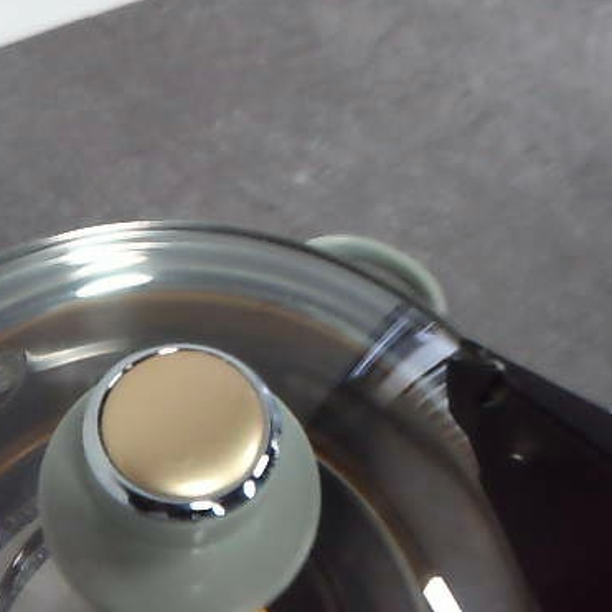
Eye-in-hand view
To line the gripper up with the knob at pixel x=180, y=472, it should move 0.5 centimeters to the left and 4.5 centimeters down.
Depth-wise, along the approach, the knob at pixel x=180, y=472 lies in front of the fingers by 2.8 centimeters.
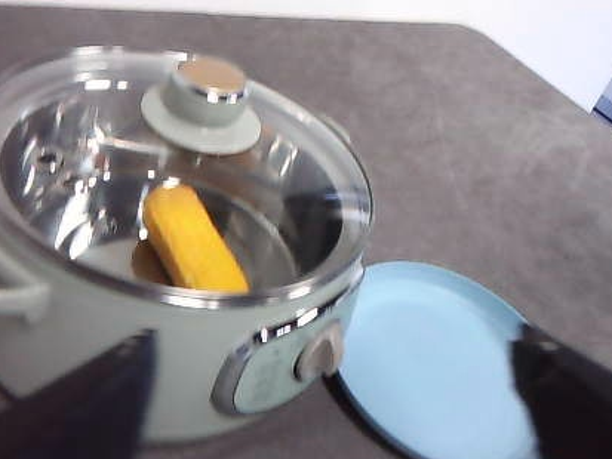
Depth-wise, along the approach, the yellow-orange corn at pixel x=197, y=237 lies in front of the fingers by 30.0 centimeters.
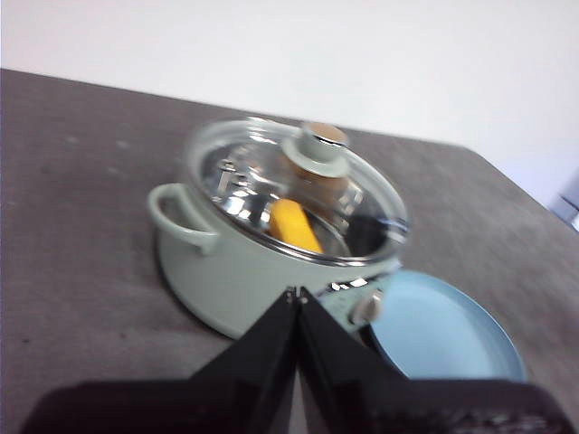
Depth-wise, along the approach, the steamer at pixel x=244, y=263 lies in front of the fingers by 18.3 centimeters.
